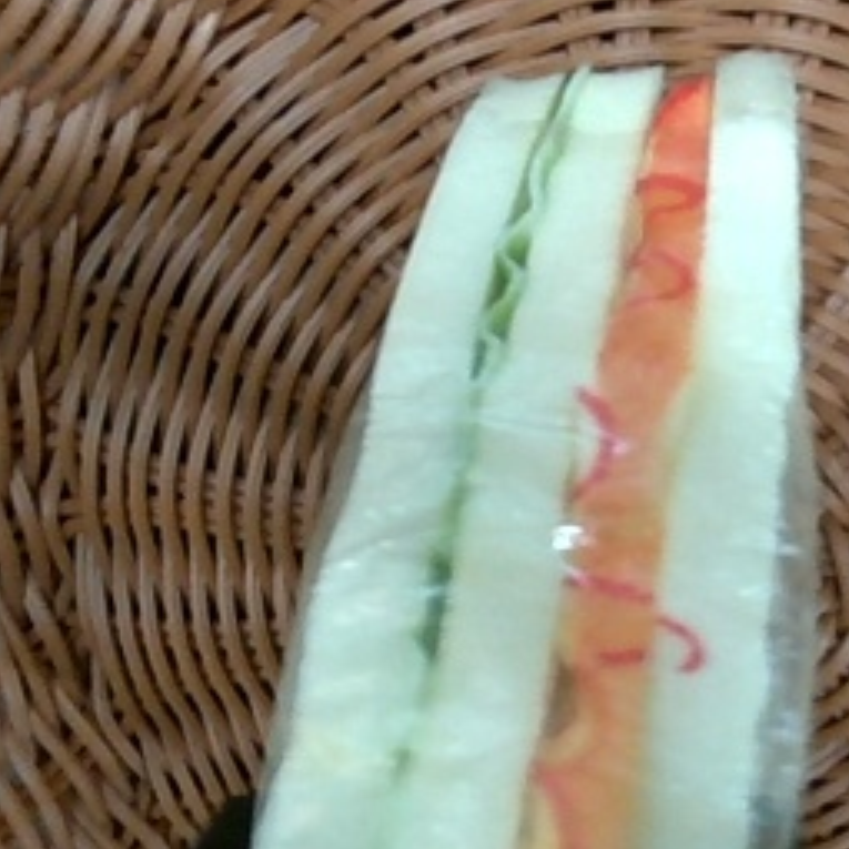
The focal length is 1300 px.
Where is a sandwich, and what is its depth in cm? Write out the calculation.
Position in the image: (534, 727)
Edge pixels: (306, 609), (811, 697)
Span in pixels = sqrt((811 - 306)**2 + (697 - 609)**2) = 513 px
True span ~ 5.4 cm
Distance = focal length * true span / span in pixels = 1300 * 5.4 / 513 = 13.7 cm
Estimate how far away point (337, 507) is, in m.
0.152
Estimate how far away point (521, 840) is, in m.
0.123
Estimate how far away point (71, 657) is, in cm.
22.5
